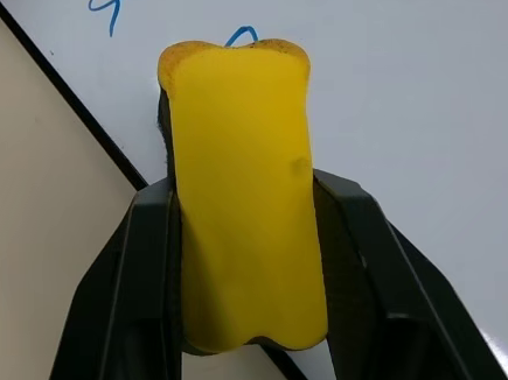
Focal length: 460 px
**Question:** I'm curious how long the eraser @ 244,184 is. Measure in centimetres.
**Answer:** 6.0 centimetres

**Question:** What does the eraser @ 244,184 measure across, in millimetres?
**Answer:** 26 millimetres

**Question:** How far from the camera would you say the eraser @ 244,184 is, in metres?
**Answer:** 0.088 metres

